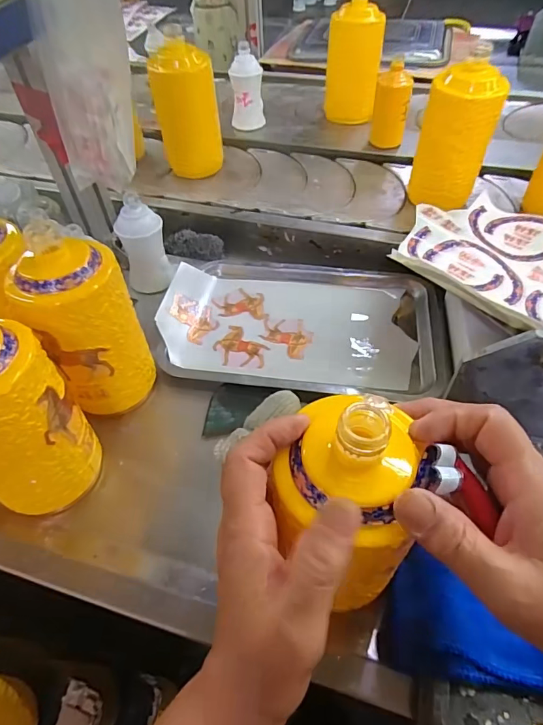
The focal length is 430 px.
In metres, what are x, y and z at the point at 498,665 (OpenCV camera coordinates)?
(0.141, 0.188, 0.268)

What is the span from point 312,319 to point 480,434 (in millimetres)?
330

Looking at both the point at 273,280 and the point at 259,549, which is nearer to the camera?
the point at 259,549

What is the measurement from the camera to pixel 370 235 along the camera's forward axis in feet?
1.879

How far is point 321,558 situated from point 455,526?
6.0 centimetres

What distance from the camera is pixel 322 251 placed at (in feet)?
1.957

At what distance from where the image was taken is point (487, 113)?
1.688ft

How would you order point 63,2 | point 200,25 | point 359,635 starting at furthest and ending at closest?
point 200,25
point 63,2
point 359,635

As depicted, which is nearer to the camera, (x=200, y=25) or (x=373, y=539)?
(x=373, y=539)

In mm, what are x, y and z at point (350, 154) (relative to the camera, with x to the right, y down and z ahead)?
(132, -346, 718)

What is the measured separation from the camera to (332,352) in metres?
0.487

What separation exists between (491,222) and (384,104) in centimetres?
27.1

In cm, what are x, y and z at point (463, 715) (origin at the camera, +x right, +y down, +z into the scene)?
(11.8, 21.6, 26.4)

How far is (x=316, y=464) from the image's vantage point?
216 mm

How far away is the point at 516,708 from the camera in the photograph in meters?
0.267

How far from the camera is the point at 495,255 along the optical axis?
513mm

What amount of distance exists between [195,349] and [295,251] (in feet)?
0.727

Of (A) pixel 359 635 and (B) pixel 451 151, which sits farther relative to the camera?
(B) pixel 451 151

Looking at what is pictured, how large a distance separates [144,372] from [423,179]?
459mm

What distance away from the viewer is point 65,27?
1.221 feet

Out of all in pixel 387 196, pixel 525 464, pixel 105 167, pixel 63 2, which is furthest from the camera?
pixel 387 196

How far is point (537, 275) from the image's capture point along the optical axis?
19.38 inches

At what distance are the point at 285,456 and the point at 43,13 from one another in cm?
40.5
